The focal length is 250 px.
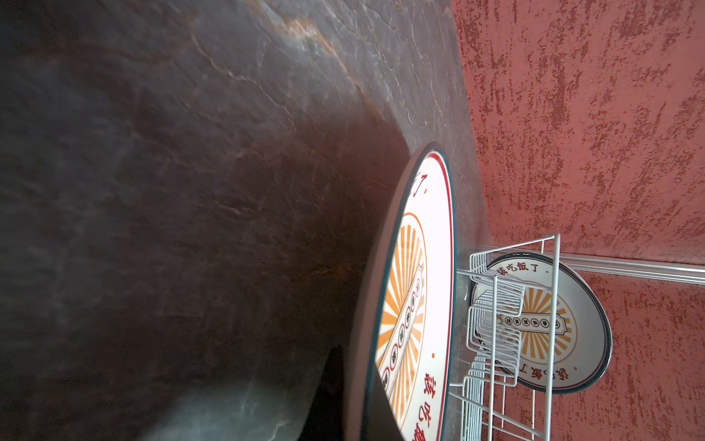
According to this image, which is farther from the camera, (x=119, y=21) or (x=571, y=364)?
(x=571, y=364)

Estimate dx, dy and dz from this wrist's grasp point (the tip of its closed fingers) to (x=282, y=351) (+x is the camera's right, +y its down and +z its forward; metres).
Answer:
(-0.028, 0.003, 0.014)

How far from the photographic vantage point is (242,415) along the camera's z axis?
0.310ft

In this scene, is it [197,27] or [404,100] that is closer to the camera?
[197,27]

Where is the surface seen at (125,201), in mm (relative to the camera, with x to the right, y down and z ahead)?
(-59, -4, 65)

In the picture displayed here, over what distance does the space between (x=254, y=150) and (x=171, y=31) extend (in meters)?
0.038

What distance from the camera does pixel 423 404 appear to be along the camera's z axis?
0.182 meters

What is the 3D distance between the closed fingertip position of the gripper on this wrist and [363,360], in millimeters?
35

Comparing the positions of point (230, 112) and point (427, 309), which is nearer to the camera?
point (230, 112)

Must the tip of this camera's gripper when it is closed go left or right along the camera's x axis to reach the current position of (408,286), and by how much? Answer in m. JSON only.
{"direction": "right", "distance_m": 0.038}

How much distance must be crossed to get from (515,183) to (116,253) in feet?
2.187

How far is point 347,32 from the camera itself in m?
0.141

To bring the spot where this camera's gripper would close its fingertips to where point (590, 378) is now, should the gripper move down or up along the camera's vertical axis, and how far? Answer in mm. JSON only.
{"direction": "down", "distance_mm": 158}

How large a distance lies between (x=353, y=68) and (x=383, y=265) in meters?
0.121

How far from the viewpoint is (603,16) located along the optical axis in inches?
11.56

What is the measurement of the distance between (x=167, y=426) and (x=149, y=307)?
0.036 meters

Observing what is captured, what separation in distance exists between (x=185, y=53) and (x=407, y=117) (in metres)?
0.173

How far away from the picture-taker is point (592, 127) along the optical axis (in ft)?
1.317

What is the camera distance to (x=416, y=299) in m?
0.175

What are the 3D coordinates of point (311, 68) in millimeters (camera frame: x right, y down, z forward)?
(-18, -67, 118)

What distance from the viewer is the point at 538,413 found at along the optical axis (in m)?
0.625

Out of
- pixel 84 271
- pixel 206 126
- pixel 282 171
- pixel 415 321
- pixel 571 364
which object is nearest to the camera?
pixel 84 271

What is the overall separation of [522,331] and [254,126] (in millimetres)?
528

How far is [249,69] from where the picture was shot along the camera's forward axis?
93 mm

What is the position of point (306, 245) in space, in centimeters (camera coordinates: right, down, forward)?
(-2.1, 1.2, 11.7)

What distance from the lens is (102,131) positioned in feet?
0.201

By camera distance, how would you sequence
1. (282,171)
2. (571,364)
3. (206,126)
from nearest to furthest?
(206,126) < (282,171) < (571,364)
